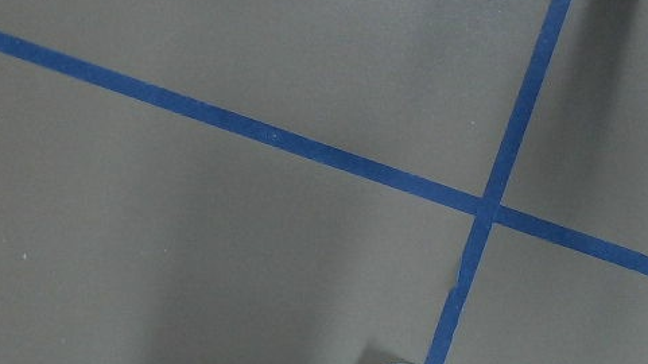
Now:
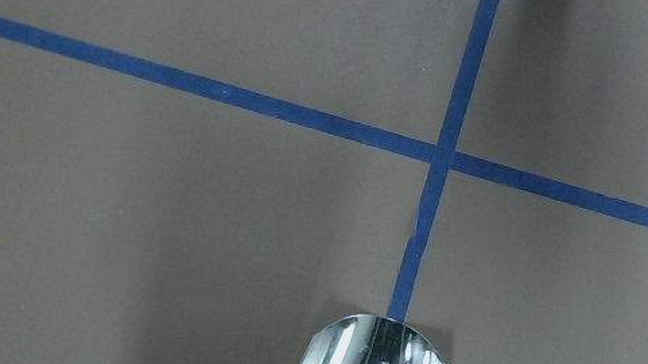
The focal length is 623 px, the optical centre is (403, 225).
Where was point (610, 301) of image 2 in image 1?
[647, 360]
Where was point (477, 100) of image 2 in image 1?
[524, 155]
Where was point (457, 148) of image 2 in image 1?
[502, 202]
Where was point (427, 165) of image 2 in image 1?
[472, 217]
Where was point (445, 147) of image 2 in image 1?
[490, 200]
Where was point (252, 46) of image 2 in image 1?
[304, 92]
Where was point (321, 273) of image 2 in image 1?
[361, 319]
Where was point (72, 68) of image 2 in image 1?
[124, 105]
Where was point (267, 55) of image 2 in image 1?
[318, 102]
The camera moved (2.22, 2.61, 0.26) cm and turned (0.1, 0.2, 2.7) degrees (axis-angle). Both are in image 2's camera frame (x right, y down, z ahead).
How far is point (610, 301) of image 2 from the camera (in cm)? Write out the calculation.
Same point in image 1: (647, 360)
Lens distortion: small
Without the rotation = (647, 360) rotated by (-0.1, -0.2, -2.7) degrees = (651, 349)
Disparity in y = 349 − 301 = 48 px
Pixels from centre = 349 − 225 = 124 px
Depth = (focal length × move down − pixels from centre × move ahead) ÷ disparity = (623 × 2.61 − 124 × 0.26) ÷ 48 = (1626.03 − 32.24) ÷ 48 = 1593.79 ÷ 48 = 33.2 cm
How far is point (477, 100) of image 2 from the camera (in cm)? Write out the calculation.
Same point in image 1: (524, 155)
Lens distortion: small
Without the rotation = (524, 155) rotated by (-0.1, -0.2, -2.7) degrees = (518, 151)
Disparity in y = 151 − 100 = 51 px
Pixels from centre = 151 − 225 = -74 px
Depth = (focal length × move down − pixels from centre × move ahead) ÷ disparity = (623 × 2.61 − (-74) × 0.26) ÷ 51 = (1626.03 − (-19.24)) ÷ 51 = 1645.27 ÷ 51 = 32.3 cm
